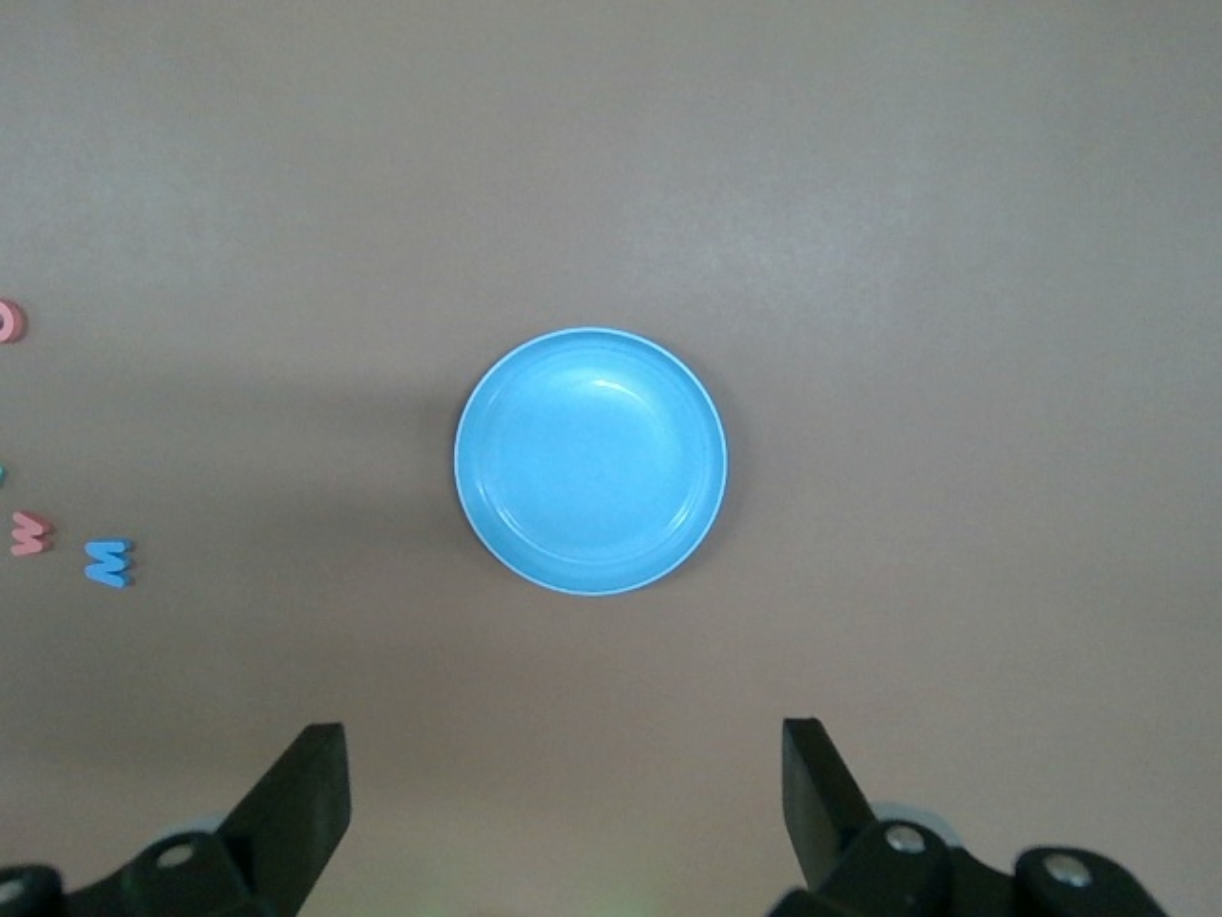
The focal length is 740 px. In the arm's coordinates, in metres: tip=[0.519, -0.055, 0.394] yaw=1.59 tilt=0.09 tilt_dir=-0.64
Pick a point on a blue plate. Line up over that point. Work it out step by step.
Blue plate: pixel (592, 438)
Going straight down, the gripper lands at: (624, 443)
Offset right in the image ≈ -0.023 m
Offset up in the image ≈ 0.003 m
Image right, in the arm's axes = (cos(yaw), sin(yaw)) = (cos(1.59), sin(1.59)) = (-0.019, 1.000)
Image up, in the arm's axes = (-sin(yaw), cos(yaw)) = (-1.000, -0.019)
Move = offset right * image right + offset up * image up = -0.023 * (-0.019, 1.000) + 0.003 * (-1.000, -0.019) = (-0.003, -0.023) m
Goal = tip + move = (0.519, -0.055) + (-0.003, -0.023) = (0.516, -0.078) m
Length of the move = sqrt((-0.003)^2 + (-0.023)^2) = 0.023 m
Lined up before moving (within 0.02 m)? 0.023 >= 0.02, so no
